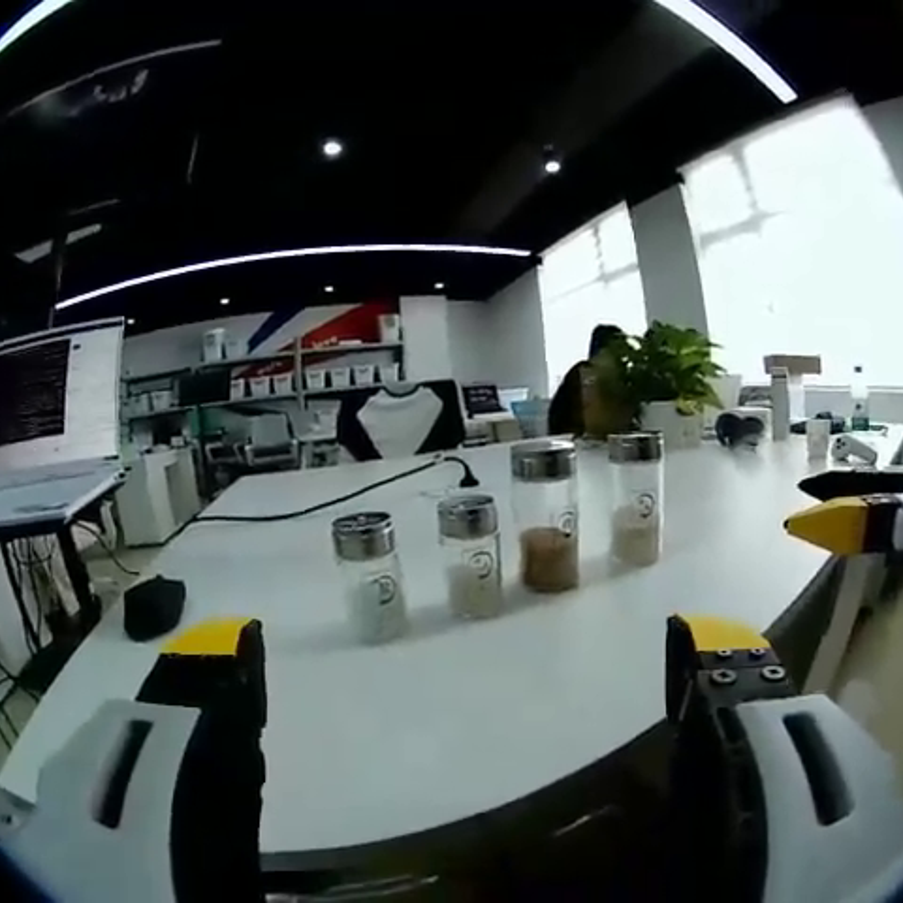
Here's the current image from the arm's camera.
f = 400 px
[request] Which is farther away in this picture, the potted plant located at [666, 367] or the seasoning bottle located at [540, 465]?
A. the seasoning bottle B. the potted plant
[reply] B
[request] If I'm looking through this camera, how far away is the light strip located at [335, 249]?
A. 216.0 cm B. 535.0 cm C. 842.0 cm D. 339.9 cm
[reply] D
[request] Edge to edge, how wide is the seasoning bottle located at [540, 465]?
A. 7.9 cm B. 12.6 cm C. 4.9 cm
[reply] C
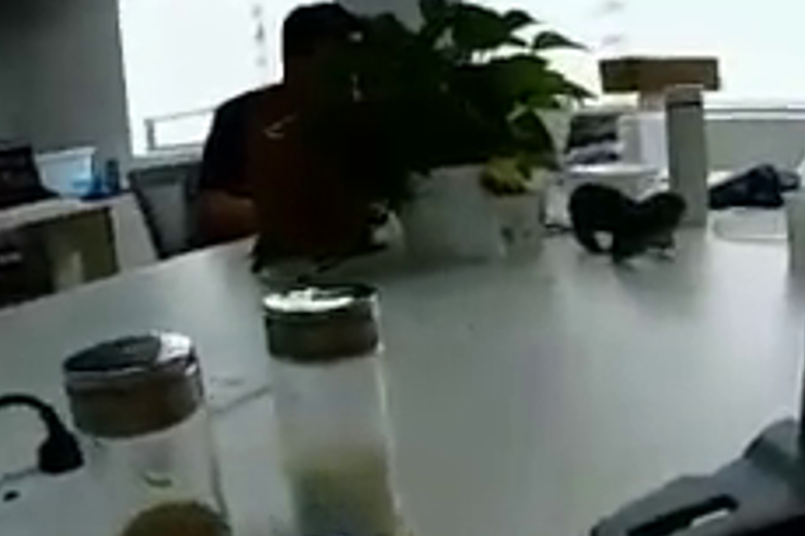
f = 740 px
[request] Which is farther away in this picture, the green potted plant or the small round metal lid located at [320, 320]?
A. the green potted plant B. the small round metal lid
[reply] A
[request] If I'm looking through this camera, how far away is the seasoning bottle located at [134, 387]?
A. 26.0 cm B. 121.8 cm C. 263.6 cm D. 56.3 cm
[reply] A
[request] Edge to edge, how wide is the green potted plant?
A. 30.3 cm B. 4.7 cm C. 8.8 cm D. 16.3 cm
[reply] A
